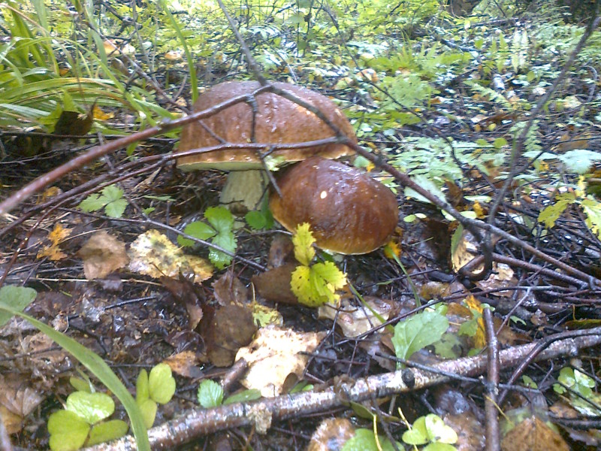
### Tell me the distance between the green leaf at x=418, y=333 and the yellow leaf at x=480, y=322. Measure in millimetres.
58 millimetres.

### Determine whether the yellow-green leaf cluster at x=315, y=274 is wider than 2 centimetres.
Yes.

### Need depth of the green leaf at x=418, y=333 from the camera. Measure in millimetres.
318 millimetres.

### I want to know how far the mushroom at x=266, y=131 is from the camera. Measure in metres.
0.40 metres.

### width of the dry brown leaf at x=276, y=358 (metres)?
0.05 metres.

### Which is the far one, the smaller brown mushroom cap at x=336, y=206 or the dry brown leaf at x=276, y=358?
The smaller brown mushroom cap.

